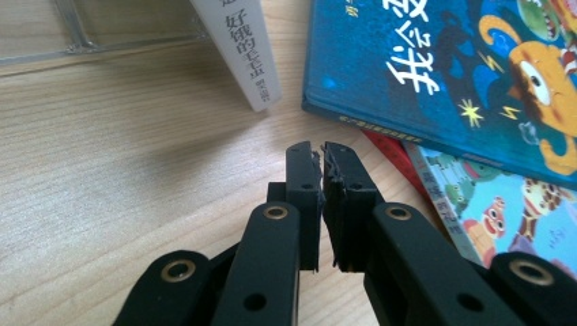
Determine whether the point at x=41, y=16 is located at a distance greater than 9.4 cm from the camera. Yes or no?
Yes
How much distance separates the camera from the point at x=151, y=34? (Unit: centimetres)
14.8 cm
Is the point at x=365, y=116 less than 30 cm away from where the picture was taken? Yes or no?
Yes
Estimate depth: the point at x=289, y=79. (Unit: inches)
6.6 in
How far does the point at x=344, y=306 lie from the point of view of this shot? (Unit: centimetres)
13.6 cm
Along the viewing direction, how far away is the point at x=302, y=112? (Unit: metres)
0.164 m
